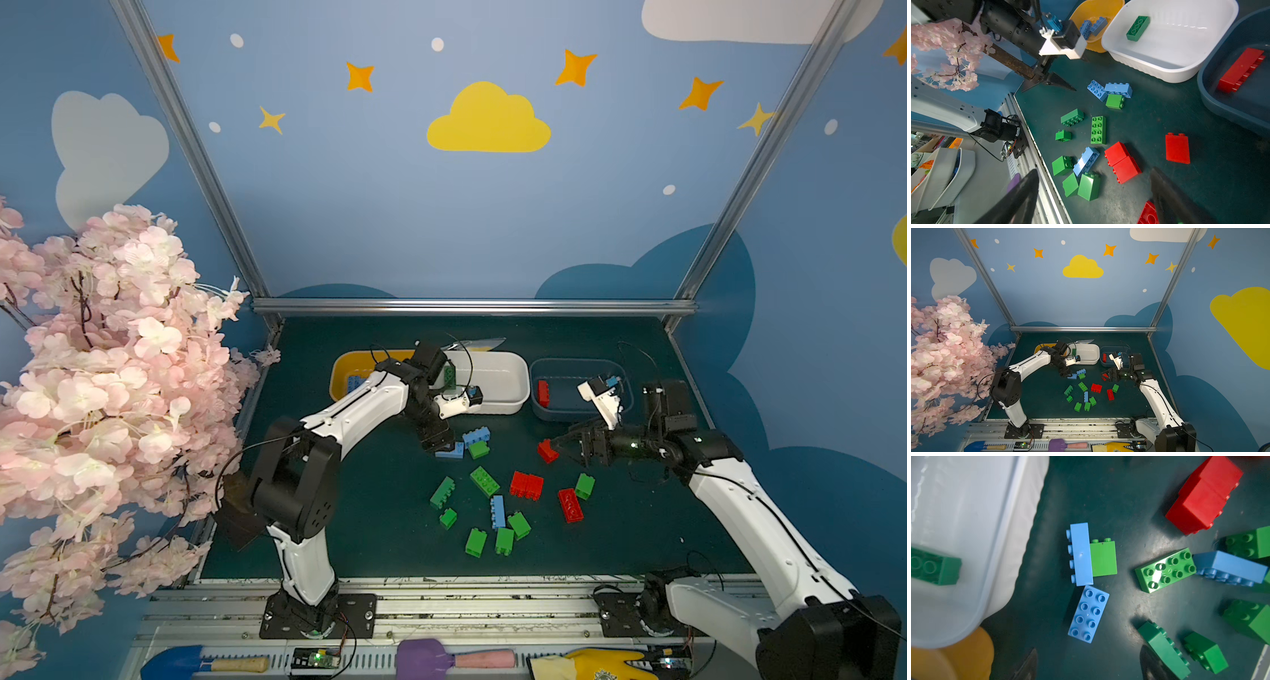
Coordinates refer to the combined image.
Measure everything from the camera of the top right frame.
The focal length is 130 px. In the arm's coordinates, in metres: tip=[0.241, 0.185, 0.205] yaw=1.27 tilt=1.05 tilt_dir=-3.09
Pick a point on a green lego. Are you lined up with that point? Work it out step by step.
Green lego: at (1137, 28)
Going straight down, the gripper lands at: (1139, 174)
Offset right in the picture ≈ 0.058 m
Offset up in the picture ≈ 0.335 m
Picture right, in the arm's axes = (cos(yaw), sin(yaw)) = (cos(1.27), sin(1.27)) = (0.296, 0.955)
Picture up, in the arm's axes = (-sin(yaw), cos(yaw)) = (-0.955, 0.296)
Move = offset right × picture right + offset up × picture up = 0.058 × (0.296, 0.955) + 0.335 × (-0.955, 0.296) = (-0.303, 0.155) m
Target = tip + move = (0.241, 0.185) + (-0.303, 0.155) = (-0.062, 0.340) m
Distance to move = √((-0.303)² + 0.155²) = 0.340 m
Lined up (within 0.02 m)? 0.340 ≥ 0.02, so no
